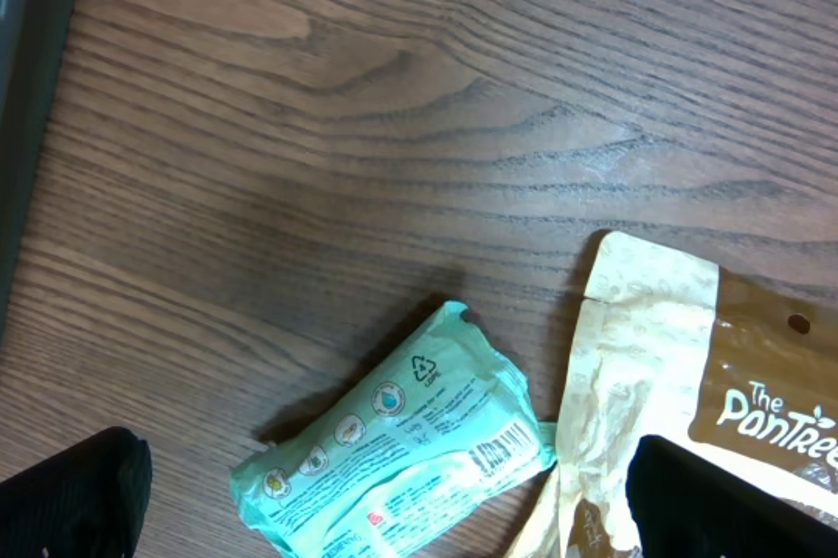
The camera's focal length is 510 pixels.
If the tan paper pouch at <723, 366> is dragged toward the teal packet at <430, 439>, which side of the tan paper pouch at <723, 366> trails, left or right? Right
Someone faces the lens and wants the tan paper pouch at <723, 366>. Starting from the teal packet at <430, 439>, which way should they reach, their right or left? Left
